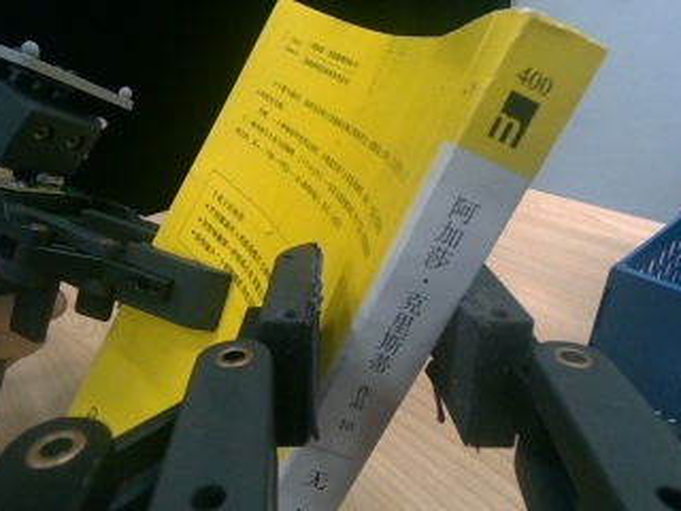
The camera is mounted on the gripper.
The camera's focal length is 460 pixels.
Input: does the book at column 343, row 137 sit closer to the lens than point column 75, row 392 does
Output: Yes.
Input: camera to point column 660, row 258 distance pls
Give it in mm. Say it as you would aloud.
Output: Two hundred seventy-nine millimetres.
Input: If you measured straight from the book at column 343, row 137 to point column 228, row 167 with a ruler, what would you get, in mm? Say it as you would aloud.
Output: Fifty-nine millimetres.
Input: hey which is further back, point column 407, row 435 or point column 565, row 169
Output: Point column 565, row 169.
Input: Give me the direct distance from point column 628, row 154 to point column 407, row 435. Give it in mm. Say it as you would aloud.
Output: One thousand seven hundred fifty-one millimetres.
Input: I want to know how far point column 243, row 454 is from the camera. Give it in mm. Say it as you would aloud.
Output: Fifty millimetres.
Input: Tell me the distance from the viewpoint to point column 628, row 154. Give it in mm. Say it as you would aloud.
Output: One thousand six hundred thirty-one millimetres.
